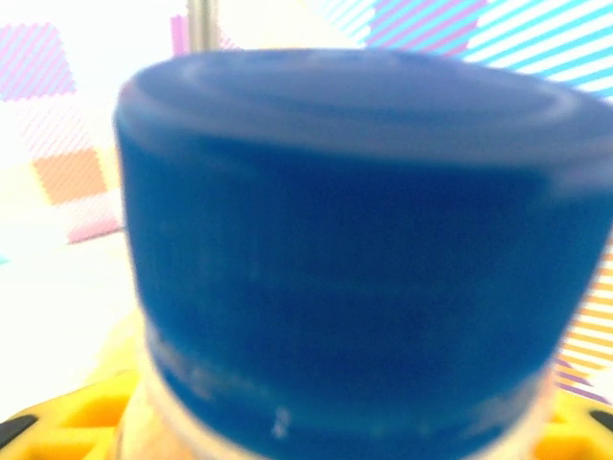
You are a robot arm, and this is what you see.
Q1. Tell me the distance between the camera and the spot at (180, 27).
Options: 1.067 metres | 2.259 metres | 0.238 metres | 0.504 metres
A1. 0.504 metres

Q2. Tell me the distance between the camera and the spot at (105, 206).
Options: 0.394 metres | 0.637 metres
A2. 0.637 metres

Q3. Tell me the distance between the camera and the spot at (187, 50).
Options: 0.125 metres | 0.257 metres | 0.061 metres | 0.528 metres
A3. 0.528 metres

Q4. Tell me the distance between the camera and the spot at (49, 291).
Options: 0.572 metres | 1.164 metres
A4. 0.572 metres

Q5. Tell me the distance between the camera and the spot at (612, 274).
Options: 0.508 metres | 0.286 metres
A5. 0.286 metres

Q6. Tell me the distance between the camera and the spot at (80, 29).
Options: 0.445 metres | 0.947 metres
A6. 0.445 metres

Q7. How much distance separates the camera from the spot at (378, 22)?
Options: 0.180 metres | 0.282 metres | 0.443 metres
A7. 0.282 metres

